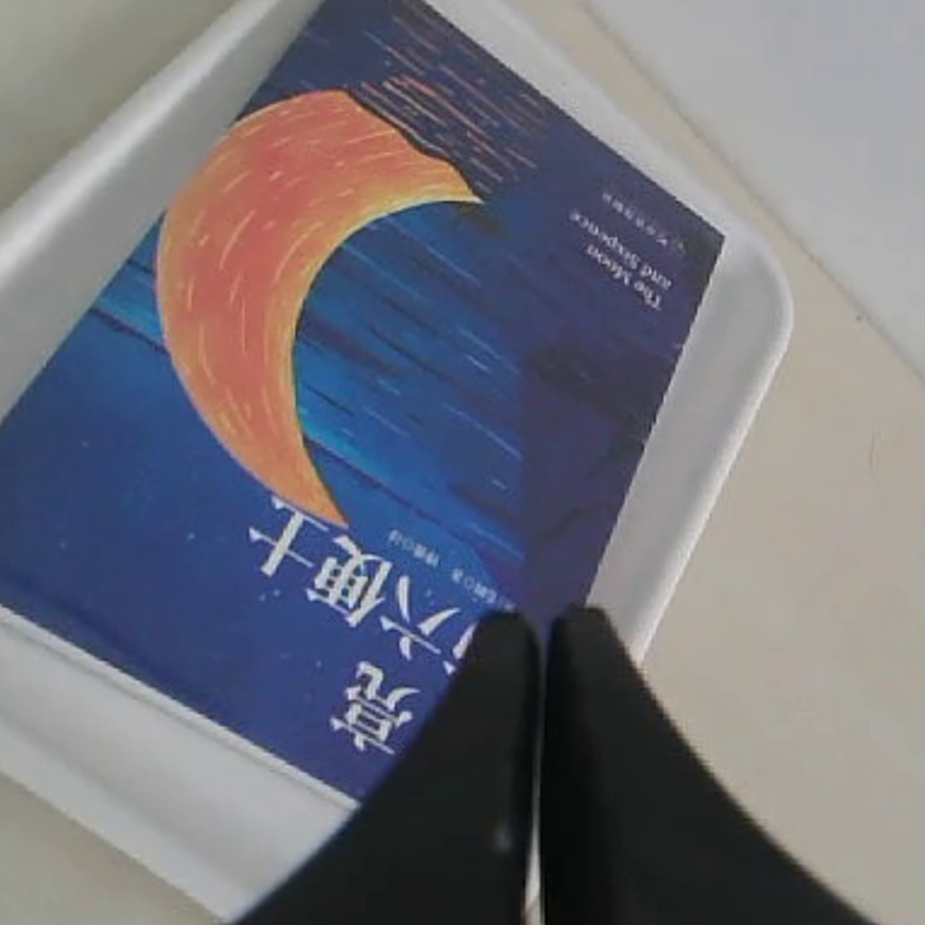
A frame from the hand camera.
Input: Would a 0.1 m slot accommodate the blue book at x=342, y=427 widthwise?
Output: No.
